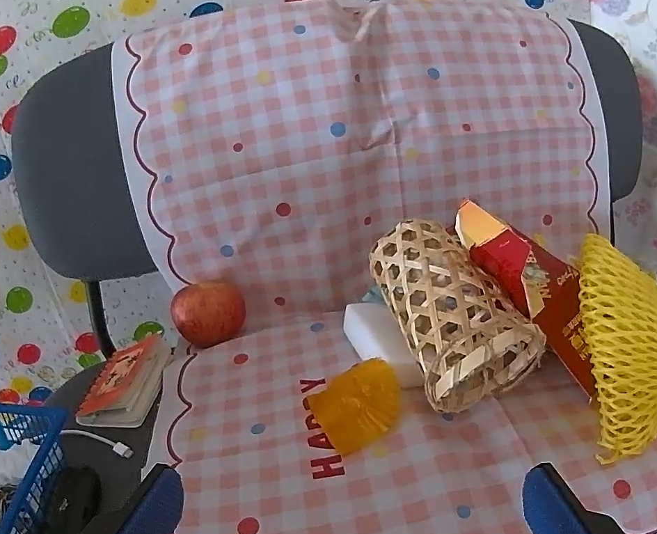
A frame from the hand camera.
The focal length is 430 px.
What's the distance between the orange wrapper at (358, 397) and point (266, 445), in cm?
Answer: Best guess: 8.0 cm.
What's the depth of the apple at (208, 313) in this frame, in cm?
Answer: It's roughly 43.2 cm from the lens.
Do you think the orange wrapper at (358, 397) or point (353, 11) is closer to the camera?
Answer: It looks like the orange wrapper at (358, 397) is nearer.
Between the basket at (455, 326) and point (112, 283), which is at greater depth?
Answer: Point (112, 283) is further away.
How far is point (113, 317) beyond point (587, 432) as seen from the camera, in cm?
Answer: Looks like 35.1 cm.
